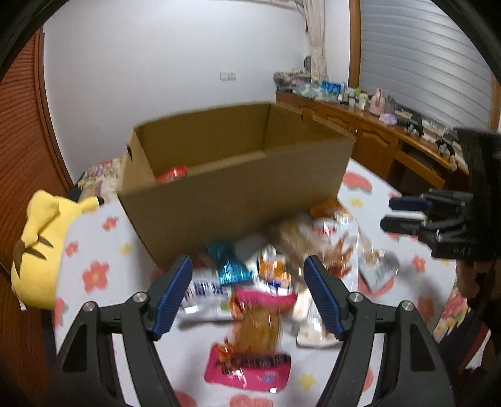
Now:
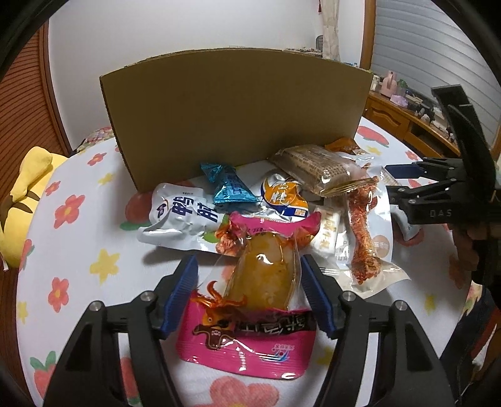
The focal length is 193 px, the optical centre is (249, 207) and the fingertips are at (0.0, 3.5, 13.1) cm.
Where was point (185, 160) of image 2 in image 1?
[193, 240]
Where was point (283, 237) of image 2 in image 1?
[271, 309]
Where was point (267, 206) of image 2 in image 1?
[261, 281]
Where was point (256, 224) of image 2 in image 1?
[253, 298]
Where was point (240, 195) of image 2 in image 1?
[239, 275]
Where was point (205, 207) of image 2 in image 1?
[217, 287]
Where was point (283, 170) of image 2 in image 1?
[274, 243]
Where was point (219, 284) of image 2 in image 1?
[230, 338]
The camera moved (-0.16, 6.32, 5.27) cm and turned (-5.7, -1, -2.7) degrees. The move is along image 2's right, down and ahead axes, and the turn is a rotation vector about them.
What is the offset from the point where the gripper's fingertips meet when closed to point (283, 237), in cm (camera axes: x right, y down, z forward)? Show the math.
In image 1: (271, 309)
Lens distortion: too large to triangulate
Depth ~ 11.7 cm
Right of the camera = (x - centre x) * depth / focal length = (283 - 249) * 11.7 / 193 = 2.1 cm
Down from the camera = (y - centre y) * depth / focal length = (237 - 207) * 11.7 / 193 = 1.8 cm
From the fingertips = (right, down, depth) - fingertips = (2.1, 1.8, 11.7) - (0.0, 3.5, 13.1) = (2.1, -1.7, -1.4) cm
Between the fingers? no
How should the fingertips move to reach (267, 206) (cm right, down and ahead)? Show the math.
In image 1: (261, 281)
Lens distortion: too large to triangulate
Depth ~ 15.6 cm
Right of the camera = (x - centre x) * depth / focal length = (267 - 249) * 15.6 / 193 = 1.5 cm
Down from the camera = (y - centre y) * depth / focal length = (206 - 207) * 15.6 / 193 = -0.1 cm
From the fingertips = (right, down, depth) - fingertips = (1.5, -0.1, 15.6) - (0.0, 3.5, 13.1) = (1.5, -3.6, 2.5) cm
Between the fingers? no
